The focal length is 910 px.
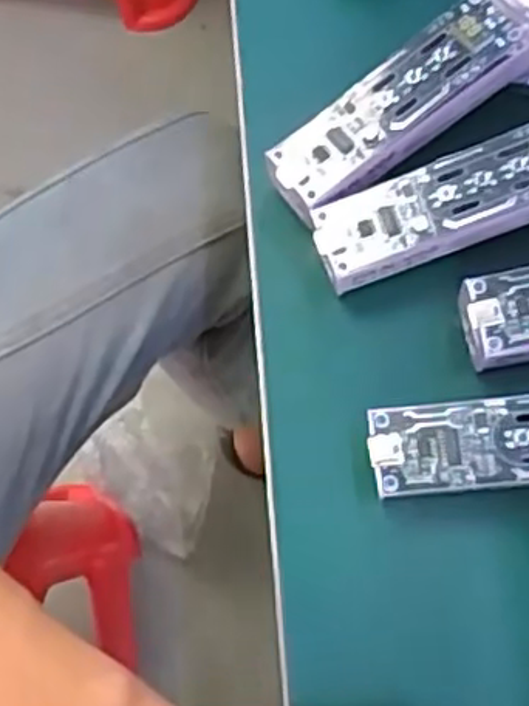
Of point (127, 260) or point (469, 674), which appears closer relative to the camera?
point (469, 674)

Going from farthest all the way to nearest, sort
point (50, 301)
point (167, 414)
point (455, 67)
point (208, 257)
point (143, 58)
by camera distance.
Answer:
1. point (143, 58)
2. point (167, 414)
3. point (208, 257)
4. point (50, 301)
5. point (455, 67)

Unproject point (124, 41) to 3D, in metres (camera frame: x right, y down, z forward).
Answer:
(-0.196, -0.437, 1.225)

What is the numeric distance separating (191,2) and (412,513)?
1000 mm

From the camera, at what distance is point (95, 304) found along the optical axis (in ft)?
1.691

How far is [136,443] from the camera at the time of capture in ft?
3.415

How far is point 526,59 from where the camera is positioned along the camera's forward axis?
0.304 metres

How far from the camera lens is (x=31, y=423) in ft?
1.670

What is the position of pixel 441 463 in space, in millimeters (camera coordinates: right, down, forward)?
(51, 31, 277)

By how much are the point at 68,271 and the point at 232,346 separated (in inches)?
7.66

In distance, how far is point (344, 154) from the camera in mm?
299

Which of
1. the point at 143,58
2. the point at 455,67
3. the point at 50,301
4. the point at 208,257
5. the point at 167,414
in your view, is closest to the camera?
the point at 455,67

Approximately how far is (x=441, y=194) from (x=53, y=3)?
1069mm

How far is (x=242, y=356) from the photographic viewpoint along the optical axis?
0.701m

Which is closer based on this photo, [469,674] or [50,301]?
[469,674]

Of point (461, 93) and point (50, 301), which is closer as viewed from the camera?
point (461, 93)

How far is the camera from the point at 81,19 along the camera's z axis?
1.209m

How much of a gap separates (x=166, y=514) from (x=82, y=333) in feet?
1.831

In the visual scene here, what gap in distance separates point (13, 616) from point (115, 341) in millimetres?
235

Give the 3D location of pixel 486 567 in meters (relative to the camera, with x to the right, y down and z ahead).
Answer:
(0.071, 0.068, 0.316)

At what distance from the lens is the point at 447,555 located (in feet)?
1.043

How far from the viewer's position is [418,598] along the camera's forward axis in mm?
323
